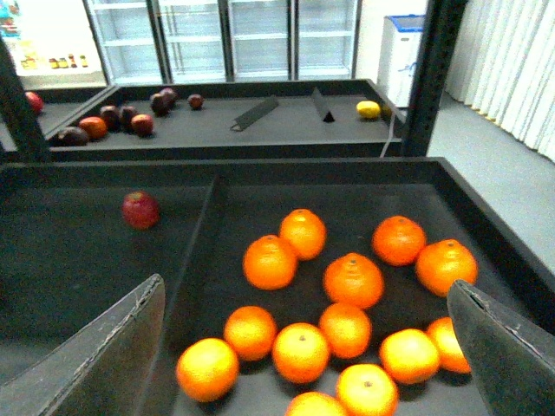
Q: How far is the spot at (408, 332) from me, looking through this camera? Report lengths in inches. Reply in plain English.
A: Looking through the camera, the spot at (408, 332) is about 19.1in away.
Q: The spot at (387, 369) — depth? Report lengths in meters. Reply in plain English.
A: The spot at (387, 369) appears at a camera distance of 0.468m.
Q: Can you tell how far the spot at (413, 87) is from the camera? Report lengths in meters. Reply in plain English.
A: The spot at (413, 87) lies at roughly 0.881m from the camera.
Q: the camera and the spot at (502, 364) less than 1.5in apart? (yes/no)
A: no
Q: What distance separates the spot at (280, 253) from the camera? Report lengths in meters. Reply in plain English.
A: The estimated depth of the spot at (280, 253) from the camera is 0.611m.
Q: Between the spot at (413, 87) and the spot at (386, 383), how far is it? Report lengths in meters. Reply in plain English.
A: The vector from the spot at (386, 383) to the spot at (413, 87) has a length of 0.734m.
